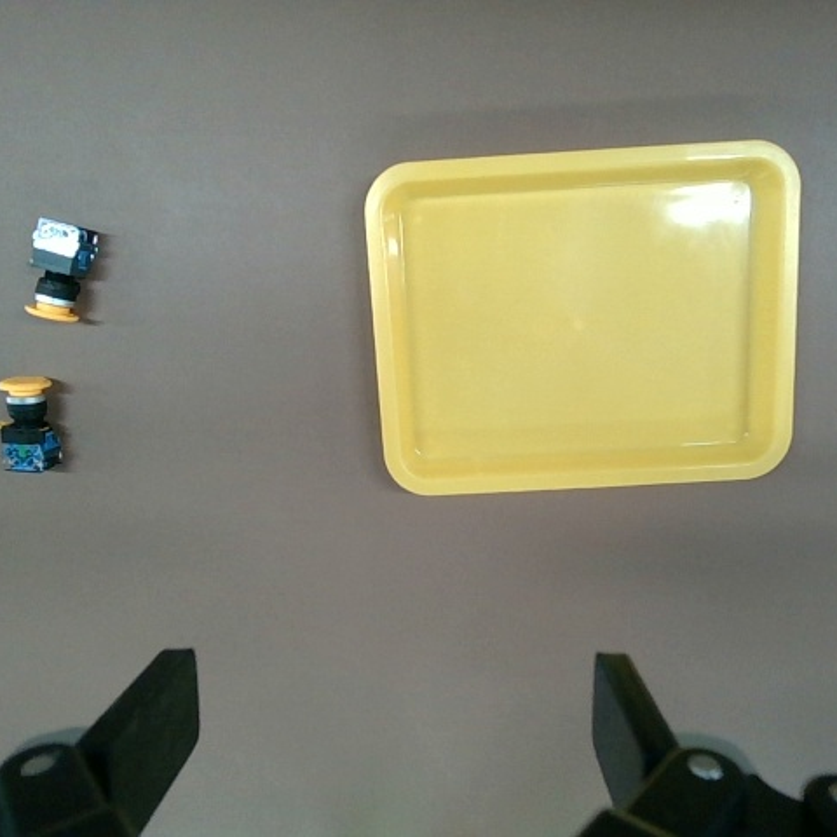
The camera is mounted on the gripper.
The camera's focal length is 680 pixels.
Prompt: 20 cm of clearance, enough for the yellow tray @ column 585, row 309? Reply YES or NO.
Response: NO

